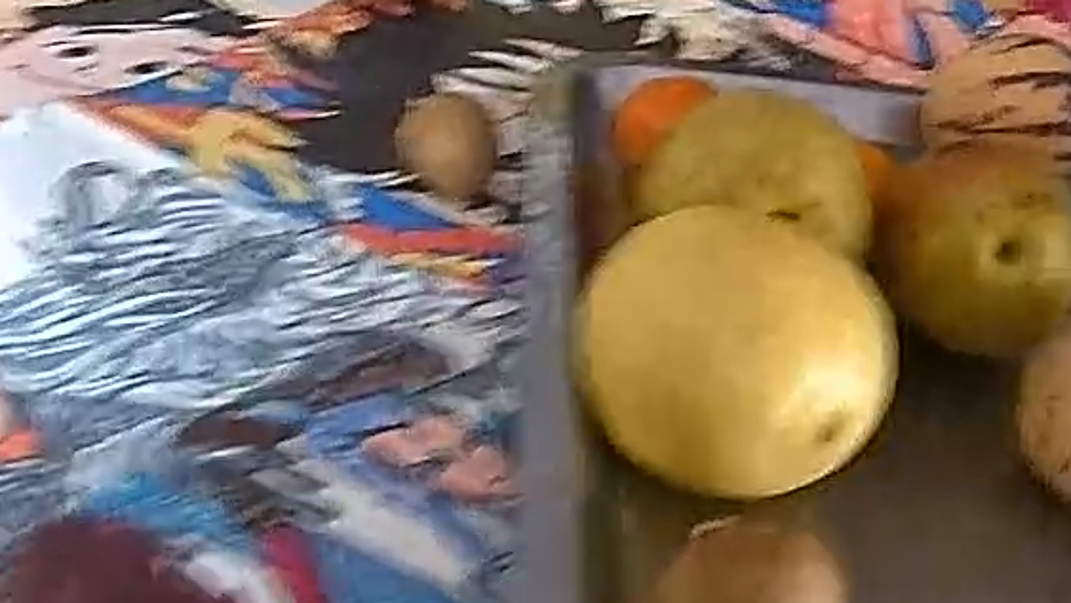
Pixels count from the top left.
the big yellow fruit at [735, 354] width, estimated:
2.4 inches
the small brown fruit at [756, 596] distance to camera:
9.0 inches
